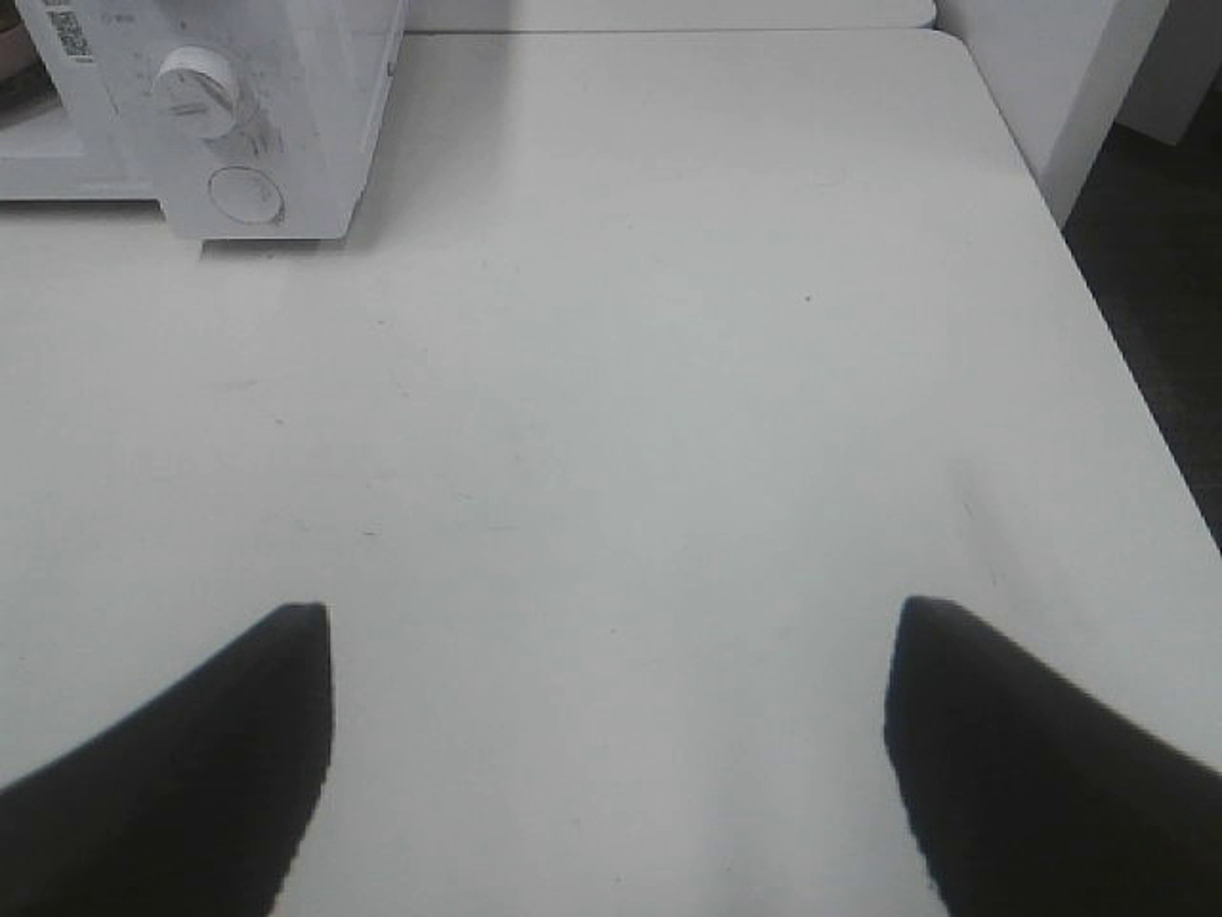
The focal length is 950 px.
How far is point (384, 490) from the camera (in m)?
0.428
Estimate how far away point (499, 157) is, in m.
0.589
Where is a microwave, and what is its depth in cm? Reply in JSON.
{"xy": [231, 113], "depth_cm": 43.7}
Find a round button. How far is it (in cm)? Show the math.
Location: (243, 191)
Edge pixels: (210, 194), (281, 194)
Apparent size = 281 - 210 = 71 px
Real size ≈ 3.6 cm
Depth = focal length · real size / apparent size = 950 · 3.6 / 71 = 48.2 cm
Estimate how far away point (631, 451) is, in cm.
44.0
